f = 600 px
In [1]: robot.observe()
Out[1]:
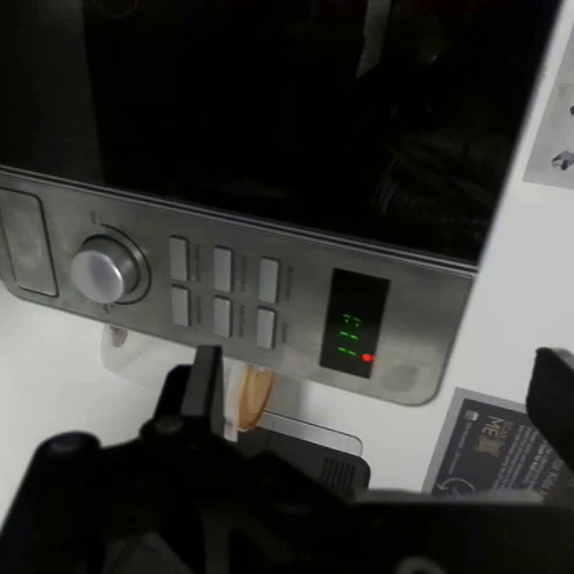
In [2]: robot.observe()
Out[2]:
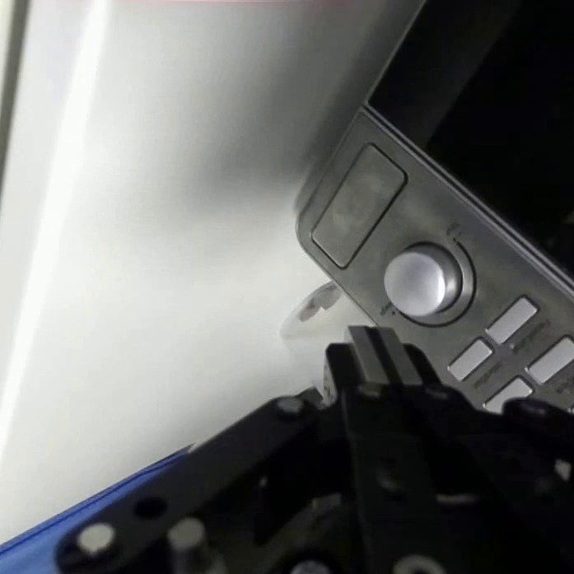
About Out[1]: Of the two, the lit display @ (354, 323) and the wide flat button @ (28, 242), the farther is the wide flat button.
